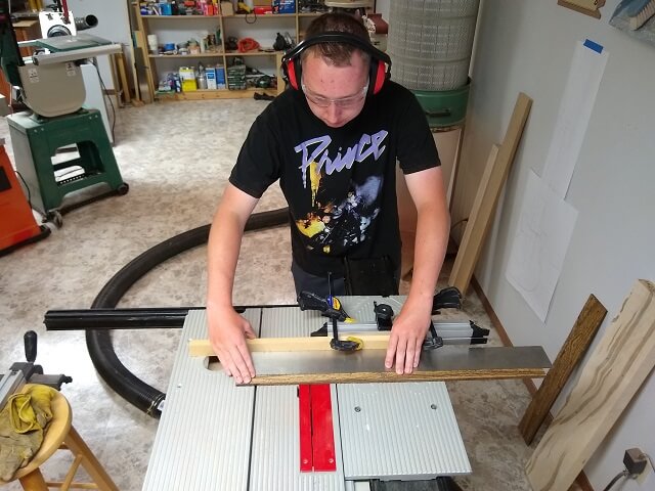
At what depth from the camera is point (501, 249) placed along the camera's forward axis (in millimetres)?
2295

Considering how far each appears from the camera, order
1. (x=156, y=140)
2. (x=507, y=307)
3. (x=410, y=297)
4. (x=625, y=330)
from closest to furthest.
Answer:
(x=410, y=297)
(x=625, y=330)
(x=507, y=307)
(x=156, y=140)

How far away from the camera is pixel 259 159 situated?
1.15 m

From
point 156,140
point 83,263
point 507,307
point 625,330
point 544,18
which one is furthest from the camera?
point 156,140

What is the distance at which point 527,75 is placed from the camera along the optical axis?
2006 millimetres

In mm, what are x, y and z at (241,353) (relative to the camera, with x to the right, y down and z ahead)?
(-171, 214, 961)

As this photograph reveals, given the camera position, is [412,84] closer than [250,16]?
Yes

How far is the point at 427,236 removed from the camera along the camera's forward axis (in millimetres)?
1132

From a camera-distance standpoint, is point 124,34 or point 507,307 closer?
point 507,307

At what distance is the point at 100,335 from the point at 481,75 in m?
2.23

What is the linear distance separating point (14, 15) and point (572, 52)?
10.3 feet

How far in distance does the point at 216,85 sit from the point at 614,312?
190 inches

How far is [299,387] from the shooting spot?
39.8 inches

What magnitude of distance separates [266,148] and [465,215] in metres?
1.86

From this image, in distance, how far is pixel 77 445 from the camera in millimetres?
1312

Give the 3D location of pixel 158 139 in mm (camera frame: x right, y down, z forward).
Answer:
(-1540, -963, 4418)

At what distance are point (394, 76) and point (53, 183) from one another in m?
2.28

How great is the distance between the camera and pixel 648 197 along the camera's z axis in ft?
4.40

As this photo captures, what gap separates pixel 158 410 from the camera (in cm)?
180

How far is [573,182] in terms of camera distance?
1712 millimetres

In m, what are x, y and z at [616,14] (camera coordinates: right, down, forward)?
(0.84, -0.67, 1.42)

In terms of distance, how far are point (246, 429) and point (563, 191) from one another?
1.43 m

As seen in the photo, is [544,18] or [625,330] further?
[544,18]
